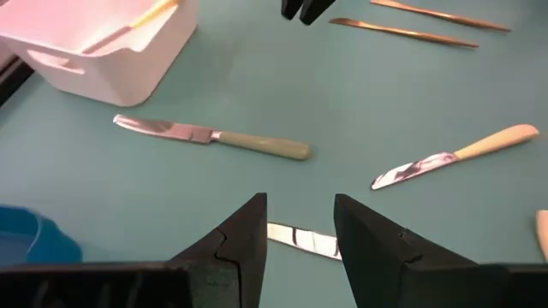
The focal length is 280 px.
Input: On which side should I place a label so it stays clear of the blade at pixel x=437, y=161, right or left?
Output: Left
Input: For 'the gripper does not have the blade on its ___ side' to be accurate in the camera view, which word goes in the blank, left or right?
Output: Left
